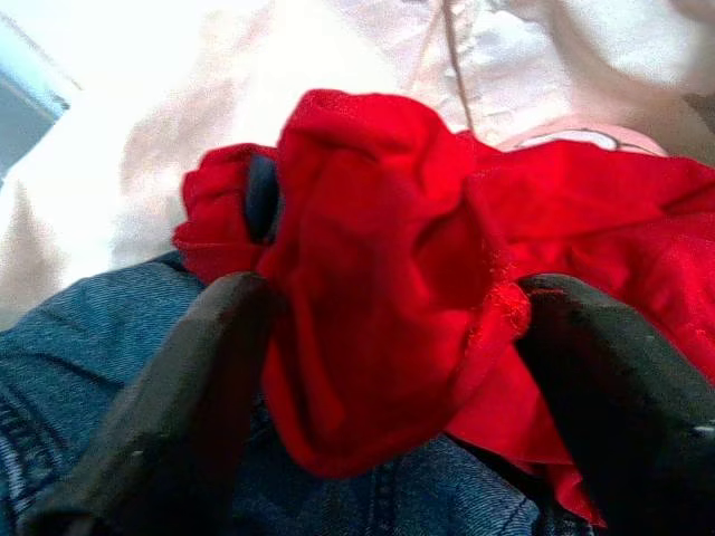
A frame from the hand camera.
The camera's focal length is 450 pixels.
Q: What depth does the camera see the bunched red garment at (x=370, y=256) at? Tell me briefly.
A: Approximately 3.9 inches.
Q: Does the spot at pixel (x=349, y=68) appear closer to the camera than the spot at pixel (x=124, y=46) in this picture?
A: nope
Q: Distance of the spot at pixel (x=544, y=202) from the lens? Tell me briefly.
A: The depth is 6.7 inches.
